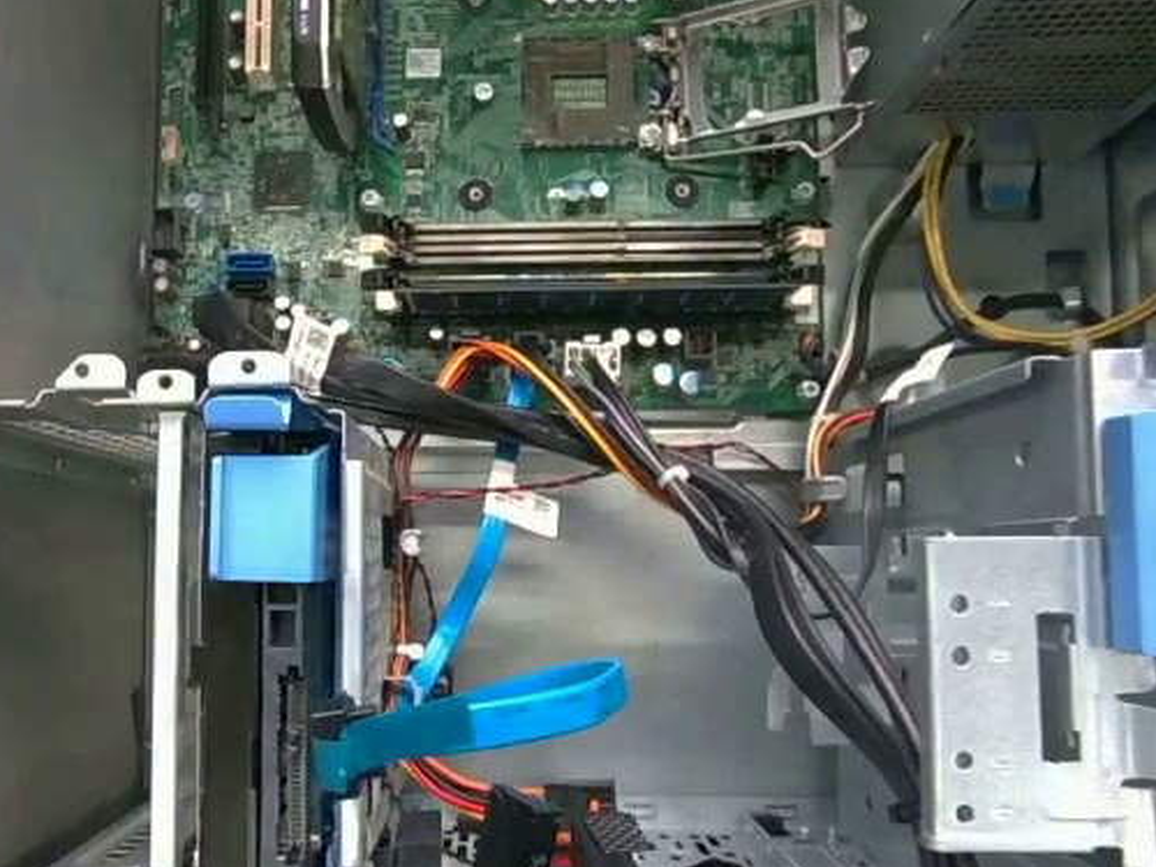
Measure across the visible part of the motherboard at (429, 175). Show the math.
Physical size ≈ 24.3 cm
Opposite edges: (160, 175), (824, 175)
Apparent size = 824 - 160 = 664 px
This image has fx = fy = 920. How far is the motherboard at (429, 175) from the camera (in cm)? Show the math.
Depth = focal length * physical size / apparent size = 920 * 24.3 / 664 = 33.7 cm
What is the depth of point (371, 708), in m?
0.21
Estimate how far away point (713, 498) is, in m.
0.27
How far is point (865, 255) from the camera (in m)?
0.32
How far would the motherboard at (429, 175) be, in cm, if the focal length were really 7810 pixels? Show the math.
Depth = focal length * physical size / apparent size = 7810 * 24.3 / 664 = 285.8 cm
